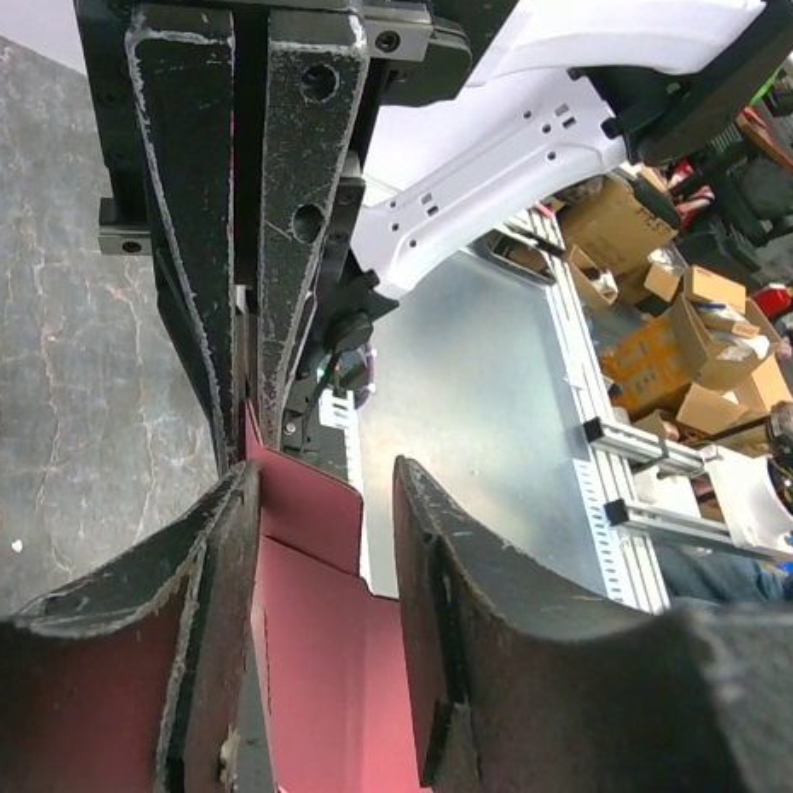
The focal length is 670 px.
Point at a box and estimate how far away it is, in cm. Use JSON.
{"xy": [607, 225], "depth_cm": 265.5}
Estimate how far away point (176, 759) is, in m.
0.079
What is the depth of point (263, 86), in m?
0.147
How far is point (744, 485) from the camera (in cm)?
94.0
